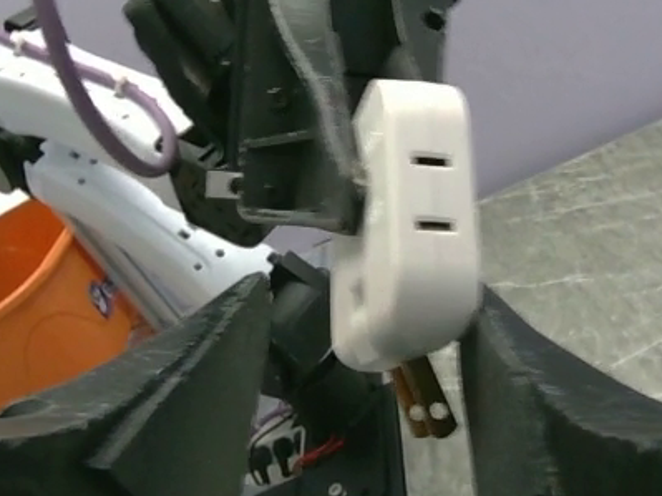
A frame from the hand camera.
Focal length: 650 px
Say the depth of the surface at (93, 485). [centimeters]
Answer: 6.6 cm.
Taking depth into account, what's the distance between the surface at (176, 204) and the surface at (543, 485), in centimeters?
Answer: 34.0 cm.
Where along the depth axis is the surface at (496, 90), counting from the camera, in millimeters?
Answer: 707 mm.
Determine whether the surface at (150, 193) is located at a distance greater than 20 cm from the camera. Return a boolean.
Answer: True
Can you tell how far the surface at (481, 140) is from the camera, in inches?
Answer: 29.1 in.
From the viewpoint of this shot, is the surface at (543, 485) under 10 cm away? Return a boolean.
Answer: True
